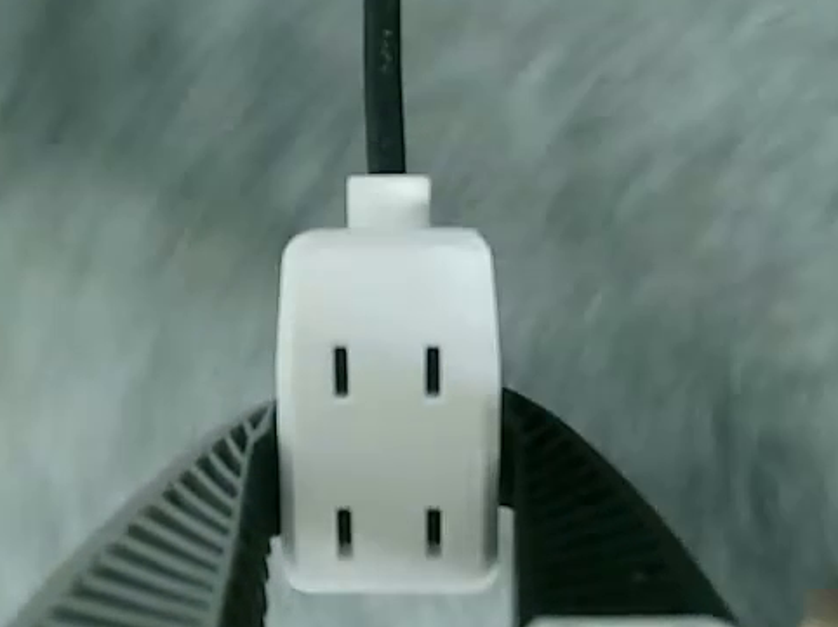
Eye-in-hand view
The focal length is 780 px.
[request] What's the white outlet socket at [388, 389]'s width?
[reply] 31 mm.
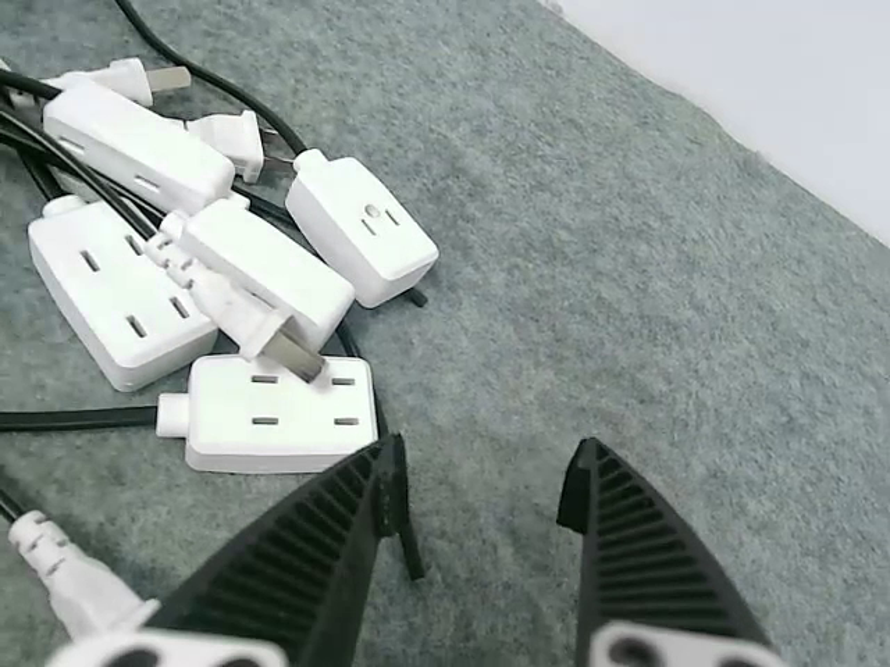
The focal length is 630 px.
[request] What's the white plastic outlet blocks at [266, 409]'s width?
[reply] 30 mm.
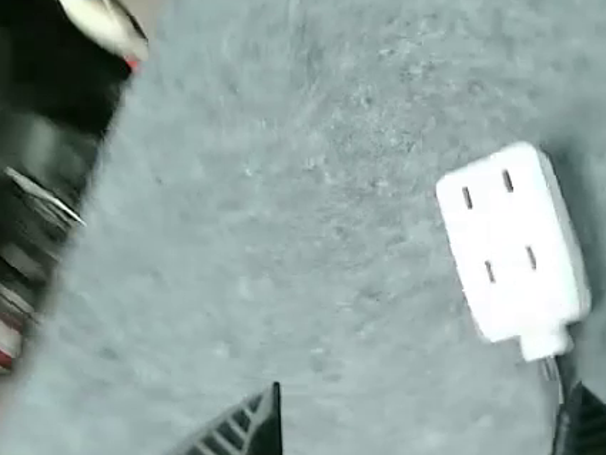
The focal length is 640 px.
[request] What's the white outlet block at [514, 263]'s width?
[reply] 33 mm.
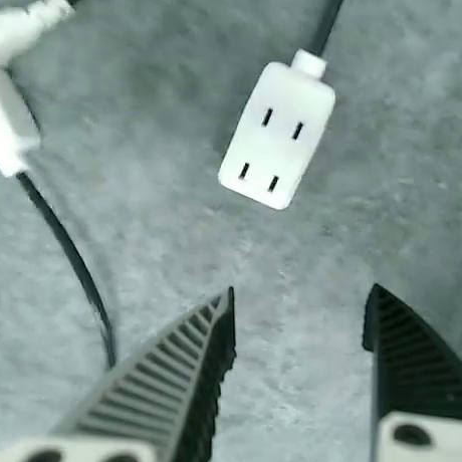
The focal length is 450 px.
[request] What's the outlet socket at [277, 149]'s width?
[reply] 30 mm.
